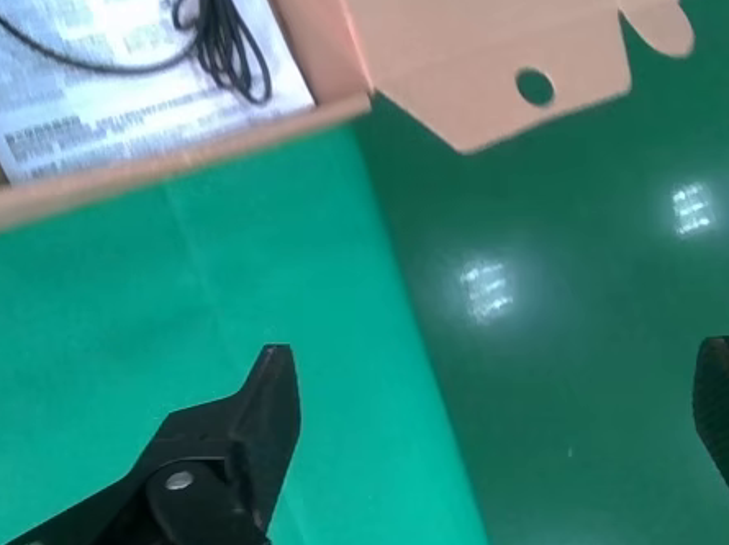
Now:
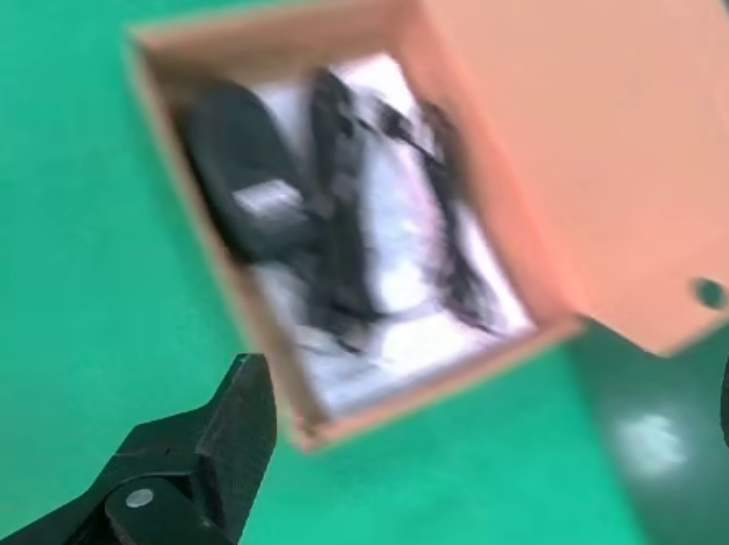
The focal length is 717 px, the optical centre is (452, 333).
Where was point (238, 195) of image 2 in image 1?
out of view
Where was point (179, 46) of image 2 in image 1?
out of view
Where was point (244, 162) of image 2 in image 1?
out of view
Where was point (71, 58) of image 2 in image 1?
out of view
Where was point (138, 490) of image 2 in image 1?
on the gripper
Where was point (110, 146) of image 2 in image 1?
out of view
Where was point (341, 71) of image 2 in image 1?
out of view
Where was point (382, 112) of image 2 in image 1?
out of view
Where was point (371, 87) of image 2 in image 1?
out of view
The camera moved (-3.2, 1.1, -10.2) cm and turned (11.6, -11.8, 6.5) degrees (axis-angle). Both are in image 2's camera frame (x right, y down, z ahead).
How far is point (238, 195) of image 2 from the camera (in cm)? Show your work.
In image 1: out of view, so can't triangulate
Estimated depth ≈ 40.1 cm
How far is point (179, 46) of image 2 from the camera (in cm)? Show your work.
In image 1: out of view, so can't triangulate
Estimated depth ≈ 41.0 cm
